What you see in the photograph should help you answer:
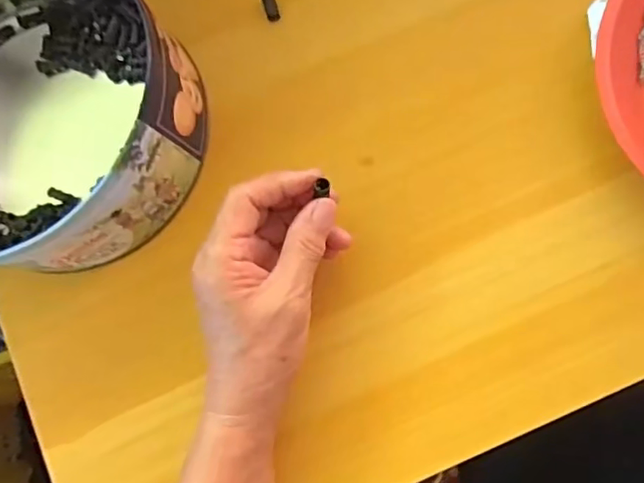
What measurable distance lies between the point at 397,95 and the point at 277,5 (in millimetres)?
104

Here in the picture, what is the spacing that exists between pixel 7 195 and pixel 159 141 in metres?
0.162

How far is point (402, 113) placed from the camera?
384 millimetres

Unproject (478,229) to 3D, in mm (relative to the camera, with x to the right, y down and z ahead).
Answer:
(102, -8, 356)

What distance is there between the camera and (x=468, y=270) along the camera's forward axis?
351mm

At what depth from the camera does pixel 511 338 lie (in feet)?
1.113

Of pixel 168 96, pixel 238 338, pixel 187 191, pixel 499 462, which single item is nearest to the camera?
pixel 238 338

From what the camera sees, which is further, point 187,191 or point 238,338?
point 187,191

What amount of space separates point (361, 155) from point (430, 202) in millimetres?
56

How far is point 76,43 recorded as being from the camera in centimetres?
41.5

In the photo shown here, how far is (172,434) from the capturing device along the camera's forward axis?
0.381m

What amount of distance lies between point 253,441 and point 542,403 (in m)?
0.171

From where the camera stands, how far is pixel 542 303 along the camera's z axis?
1.106ft

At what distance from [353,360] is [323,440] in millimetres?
51

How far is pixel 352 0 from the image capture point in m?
0.398

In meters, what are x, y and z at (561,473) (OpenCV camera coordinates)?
(0.203, 0.197, 0.450)

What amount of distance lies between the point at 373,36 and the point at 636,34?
174 mm

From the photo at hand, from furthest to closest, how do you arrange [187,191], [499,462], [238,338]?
1. [499,462]
2. [187,191]
3. [238,338]

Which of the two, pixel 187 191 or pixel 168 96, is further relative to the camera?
pixel 187 191

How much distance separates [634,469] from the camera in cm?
42.4

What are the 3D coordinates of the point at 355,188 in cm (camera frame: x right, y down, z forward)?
(2.4, -3.5, 37.2)

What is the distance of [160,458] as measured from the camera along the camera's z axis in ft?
1.244
